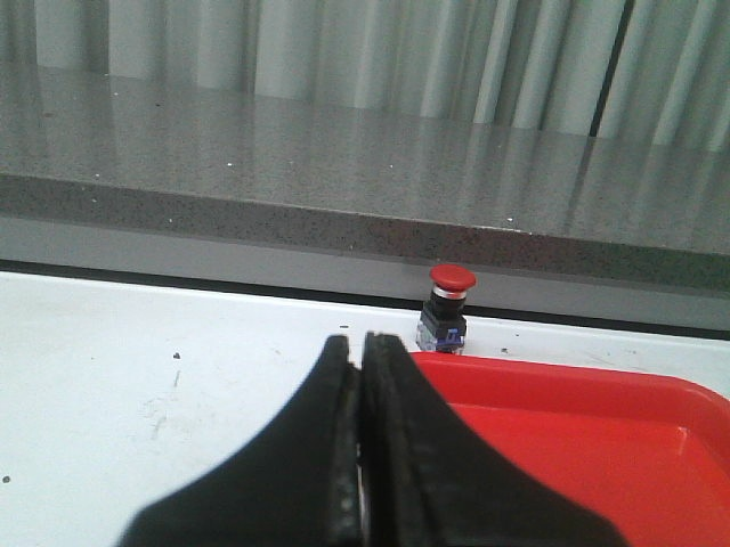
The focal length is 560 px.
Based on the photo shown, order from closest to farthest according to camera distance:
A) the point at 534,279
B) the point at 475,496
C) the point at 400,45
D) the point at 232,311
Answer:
the point at 475,496
the point at 232,311
the point at 534,279
the point at 400,45

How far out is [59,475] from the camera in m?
0.319

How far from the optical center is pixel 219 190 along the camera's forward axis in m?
0.527

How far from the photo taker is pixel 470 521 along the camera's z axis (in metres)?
0.059

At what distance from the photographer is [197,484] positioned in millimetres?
65

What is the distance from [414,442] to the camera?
77 mm

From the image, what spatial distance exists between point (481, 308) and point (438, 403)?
509 mm

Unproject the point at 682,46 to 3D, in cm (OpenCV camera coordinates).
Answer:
(61.5, -39.3, 109.5)

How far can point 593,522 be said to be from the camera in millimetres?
61

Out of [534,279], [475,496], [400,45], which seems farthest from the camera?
[400,45]

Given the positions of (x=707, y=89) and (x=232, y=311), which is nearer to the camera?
(x=232, y=311)

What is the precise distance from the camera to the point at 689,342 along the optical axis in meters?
0.568

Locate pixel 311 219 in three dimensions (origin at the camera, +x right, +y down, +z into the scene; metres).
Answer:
(-0.050, -0.027, 0.516)

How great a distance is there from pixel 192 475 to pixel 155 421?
0.187 feet

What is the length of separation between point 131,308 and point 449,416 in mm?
467

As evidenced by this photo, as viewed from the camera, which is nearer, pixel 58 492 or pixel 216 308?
pixel 58 492

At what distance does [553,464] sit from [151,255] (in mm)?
392

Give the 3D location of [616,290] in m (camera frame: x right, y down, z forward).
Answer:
(0.245, 0.041, 0.551)

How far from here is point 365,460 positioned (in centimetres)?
9.9

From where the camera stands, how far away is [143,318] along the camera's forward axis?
0.483m

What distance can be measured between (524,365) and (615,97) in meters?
0.888

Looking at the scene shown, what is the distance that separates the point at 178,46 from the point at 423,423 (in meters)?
1.153

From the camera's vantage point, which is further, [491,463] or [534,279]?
[534,279]
